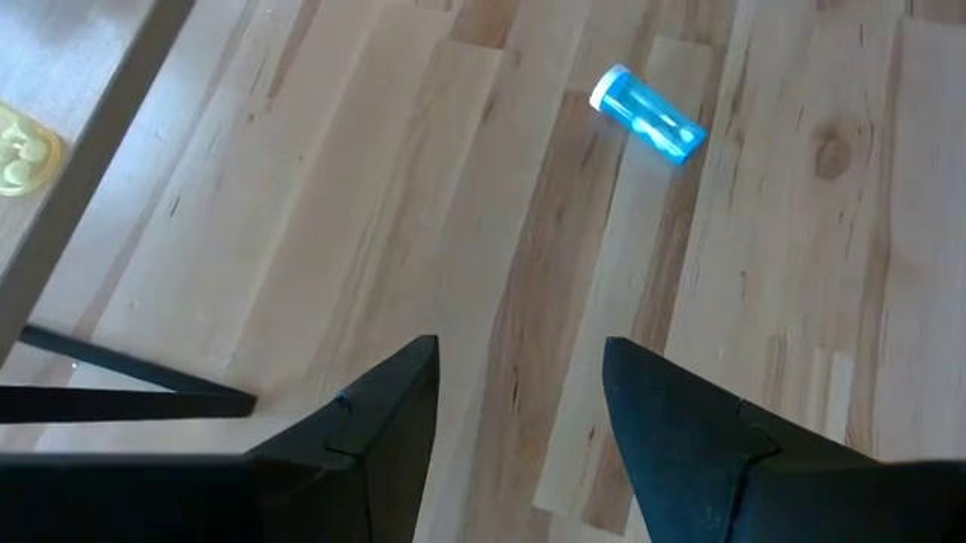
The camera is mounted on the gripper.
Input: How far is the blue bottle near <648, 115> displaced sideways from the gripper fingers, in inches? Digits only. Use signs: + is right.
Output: +3.1
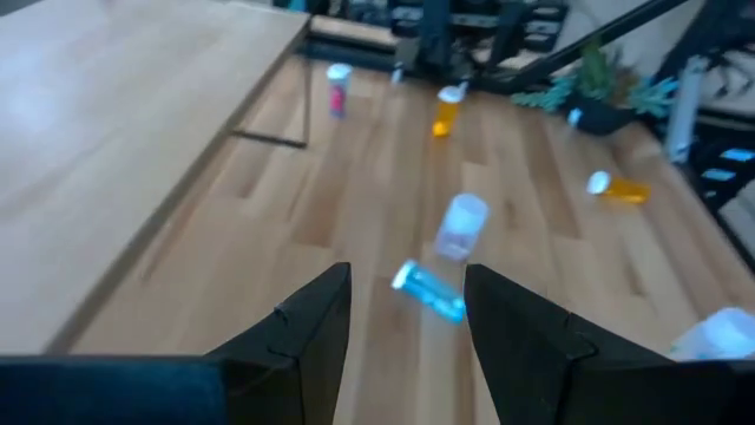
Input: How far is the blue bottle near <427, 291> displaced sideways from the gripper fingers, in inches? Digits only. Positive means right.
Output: +1.1
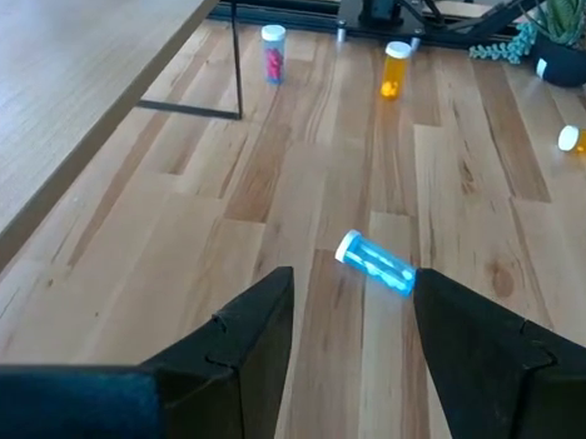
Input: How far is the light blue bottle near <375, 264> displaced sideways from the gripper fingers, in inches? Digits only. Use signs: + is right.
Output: +1.1
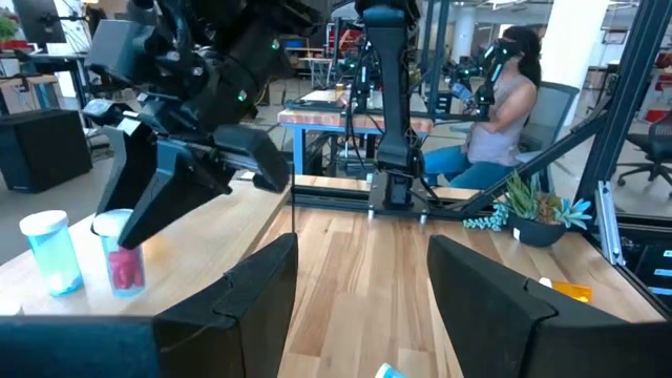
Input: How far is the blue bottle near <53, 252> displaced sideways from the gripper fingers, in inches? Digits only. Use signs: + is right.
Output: -8.5
